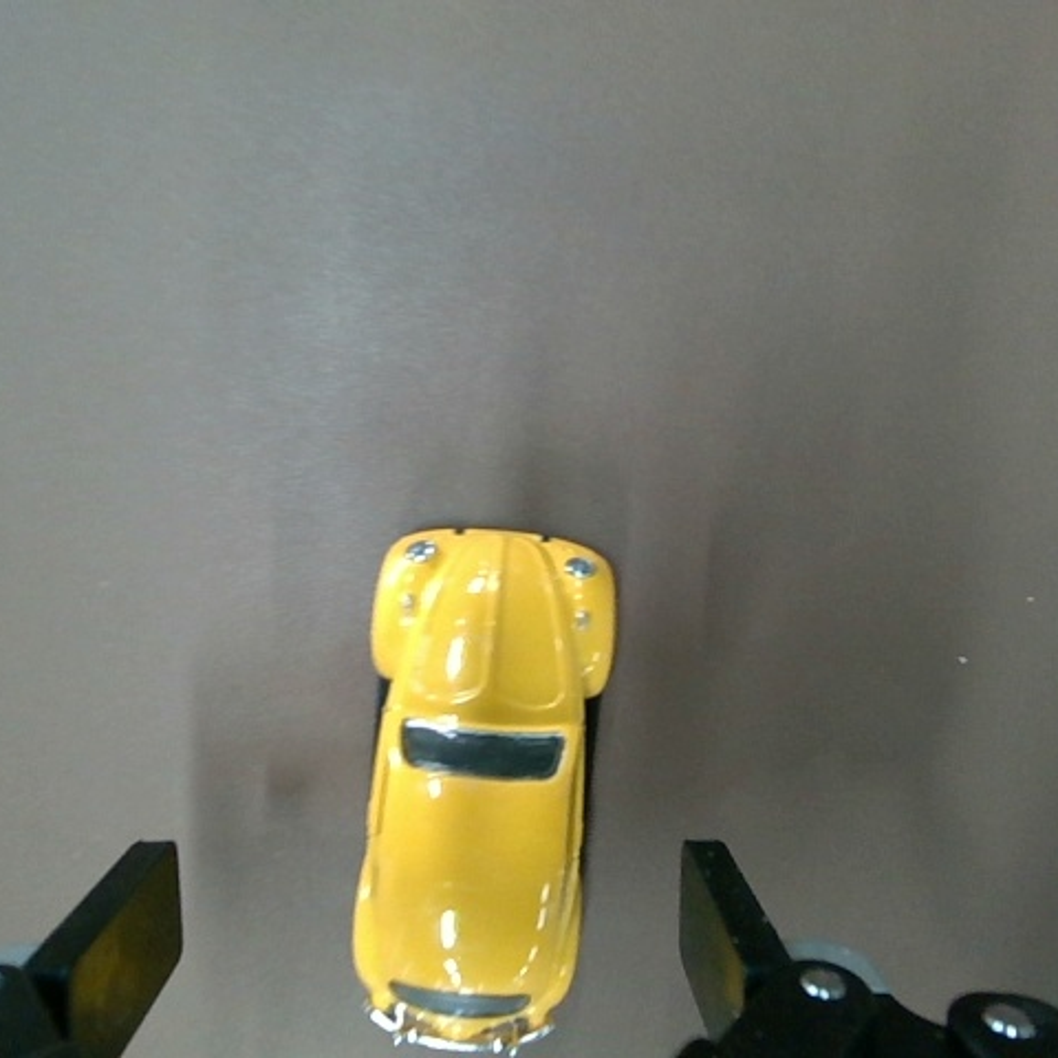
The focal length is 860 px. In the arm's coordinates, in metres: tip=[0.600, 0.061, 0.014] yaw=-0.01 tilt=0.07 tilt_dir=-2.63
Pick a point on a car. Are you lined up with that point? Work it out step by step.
Car: at (479, 774)
Going straight down, the gripper lands at: (431, 861)
Offset right in the image ≈ 0.011 m
Offset up in the image ≈ 0.021 m
Image right, in the arm's axes = (cos(yaw), sin(yaw)) = (cos(-0.01), sin(-0.01)) = (1.000, -0.010)
Image up, in the arm's axes = (-sin(yaw), cos(yaw)) = (0.010, 1.000)
Move = offset right × image right + offset up × image up = 0.011 × (1.000, -0.010) + 0.021 × (0.010, 1.000) = (0.011, 0.021) m
Goal = tip + move = (0.600, 0.061) + (0.011, 0.021) = (0.611, 0.082) m
Length of the move = √(0.011² + 0.021²) = 0.024 m
Lined up (within 0.02 m)? 0.024 ≥ 0.02, so no
